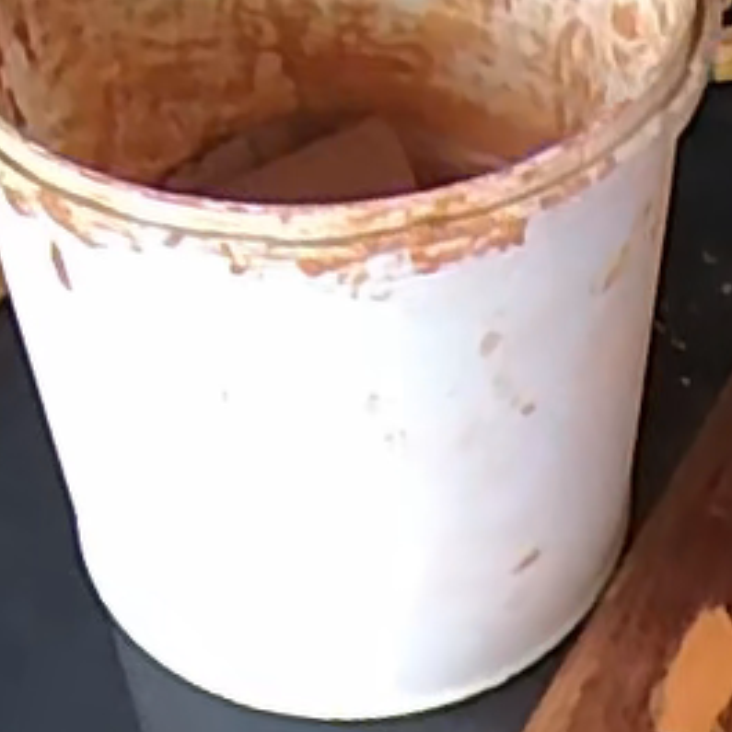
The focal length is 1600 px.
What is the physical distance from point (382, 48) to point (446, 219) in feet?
0.623

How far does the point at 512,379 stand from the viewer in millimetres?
368

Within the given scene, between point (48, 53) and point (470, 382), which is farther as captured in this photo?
point (48, 53)

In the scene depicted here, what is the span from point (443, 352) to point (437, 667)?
0.129 m

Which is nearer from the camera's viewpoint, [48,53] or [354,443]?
[354,443]

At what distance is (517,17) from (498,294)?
0.152 meters

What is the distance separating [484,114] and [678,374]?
0.113 m

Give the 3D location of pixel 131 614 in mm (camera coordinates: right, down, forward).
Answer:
(-69, 73, 472)

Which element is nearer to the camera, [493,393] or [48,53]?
[493,393]

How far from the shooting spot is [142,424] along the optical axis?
392 millimetres

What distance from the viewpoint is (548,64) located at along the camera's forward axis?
46.8 cm

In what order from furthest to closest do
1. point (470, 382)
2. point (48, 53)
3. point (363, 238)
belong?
point (48, 53) > point (470, 382) > point (363, 238)

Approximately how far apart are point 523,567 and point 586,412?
5.3 centimetres

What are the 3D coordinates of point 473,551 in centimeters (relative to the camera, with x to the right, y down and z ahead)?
(2.8, 4.8, 41.3)

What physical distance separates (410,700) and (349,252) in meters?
0.182

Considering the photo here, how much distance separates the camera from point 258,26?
0.490m

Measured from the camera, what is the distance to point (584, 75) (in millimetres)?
459

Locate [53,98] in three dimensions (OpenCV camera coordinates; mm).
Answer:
(-86, -74, 449)

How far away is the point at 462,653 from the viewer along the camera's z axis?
1.464 ft

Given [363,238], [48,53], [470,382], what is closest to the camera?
[363,238]

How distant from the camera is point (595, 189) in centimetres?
32.9

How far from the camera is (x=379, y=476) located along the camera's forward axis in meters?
0.380

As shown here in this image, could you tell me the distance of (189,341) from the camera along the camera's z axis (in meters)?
0.349
